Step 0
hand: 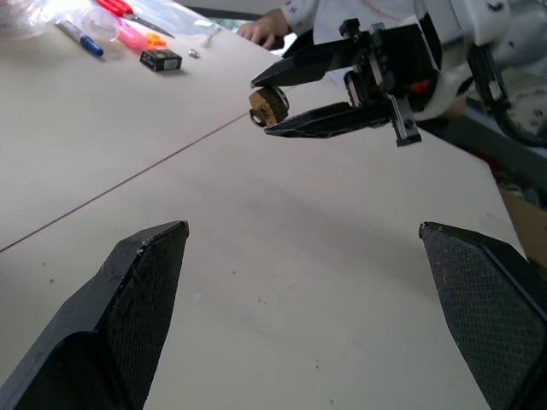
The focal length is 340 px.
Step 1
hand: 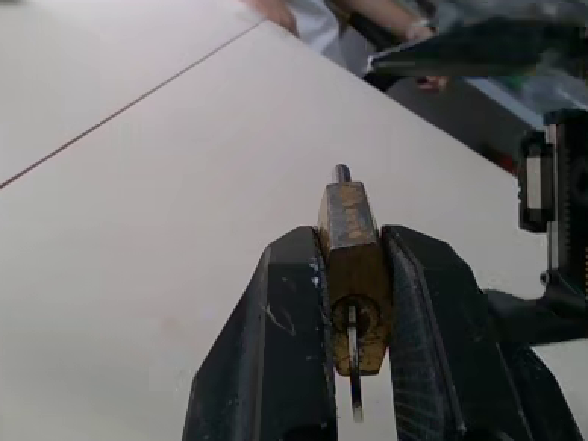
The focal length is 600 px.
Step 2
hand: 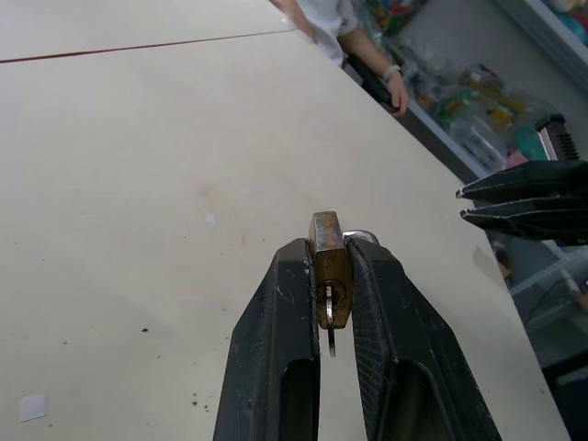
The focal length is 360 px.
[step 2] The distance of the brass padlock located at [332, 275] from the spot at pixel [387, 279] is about 2.0 cm.
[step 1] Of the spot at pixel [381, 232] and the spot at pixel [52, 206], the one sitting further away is the spot at pixel [52, 206].
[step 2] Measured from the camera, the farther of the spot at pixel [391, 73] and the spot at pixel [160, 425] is the spot at pixel [391, 73].
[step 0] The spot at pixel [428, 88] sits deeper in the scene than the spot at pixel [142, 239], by 12.5 cm.
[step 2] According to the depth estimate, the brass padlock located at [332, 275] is 9.2 cm from the camera.
